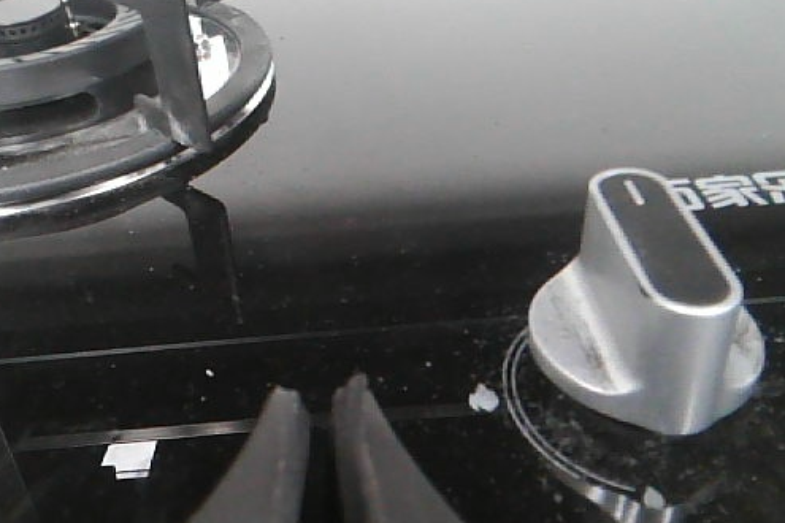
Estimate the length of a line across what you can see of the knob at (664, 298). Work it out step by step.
Physical size ≈ 3.7 cm
Edge pixels: (609, 415), (700, 225)
Size in the image = √((700 − 609)² + (415 − 225)²) = 211 px
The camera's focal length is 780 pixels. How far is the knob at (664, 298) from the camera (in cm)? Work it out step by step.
Distance = focal length × physical size / size in the image = 780 × 3.7 / 211 = 13.7 cm
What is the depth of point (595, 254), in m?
0.149
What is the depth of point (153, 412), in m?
0.176
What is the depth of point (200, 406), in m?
0.175
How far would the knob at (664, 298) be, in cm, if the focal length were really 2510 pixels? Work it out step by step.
Distance = focal length × physical size / size in the image = 2510 × 3.7 / 211 = 44.0 cm
